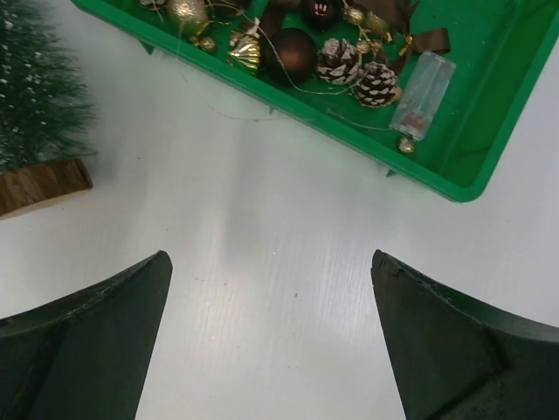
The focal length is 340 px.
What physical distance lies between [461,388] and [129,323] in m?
0.094

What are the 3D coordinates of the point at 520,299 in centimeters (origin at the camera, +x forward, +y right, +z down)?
(33.6, 23.9, 8.6)

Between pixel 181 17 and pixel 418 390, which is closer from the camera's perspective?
pixel 418 390

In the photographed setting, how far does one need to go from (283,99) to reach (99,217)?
204mm

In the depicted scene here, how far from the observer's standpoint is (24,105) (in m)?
0.297

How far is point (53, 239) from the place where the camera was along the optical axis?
12.56 inches

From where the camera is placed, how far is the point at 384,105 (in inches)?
12.40

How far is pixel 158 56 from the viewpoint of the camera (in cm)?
32.4

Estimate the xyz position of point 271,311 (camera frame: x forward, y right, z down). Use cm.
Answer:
(32.6, -0.8, 9.4)

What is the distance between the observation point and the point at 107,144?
32.2 centimetres

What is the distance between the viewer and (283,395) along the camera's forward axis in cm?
32.7

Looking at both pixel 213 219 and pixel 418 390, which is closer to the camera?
pixel 418 390

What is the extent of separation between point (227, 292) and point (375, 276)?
0.208 metres

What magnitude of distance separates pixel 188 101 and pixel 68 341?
287mm

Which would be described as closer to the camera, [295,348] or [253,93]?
[253,93]

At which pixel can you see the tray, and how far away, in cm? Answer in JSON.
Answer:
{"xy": [489, 157], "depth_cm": 27.4}

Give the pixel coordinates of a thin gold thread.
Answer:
(256, 120)

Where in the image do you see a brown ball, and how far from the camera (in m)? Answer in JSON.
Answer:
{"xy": [293, 54], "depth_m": 0.286}

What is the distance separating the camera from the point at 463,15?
0.334 metres

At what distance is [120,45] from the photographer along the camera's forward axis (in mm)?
323
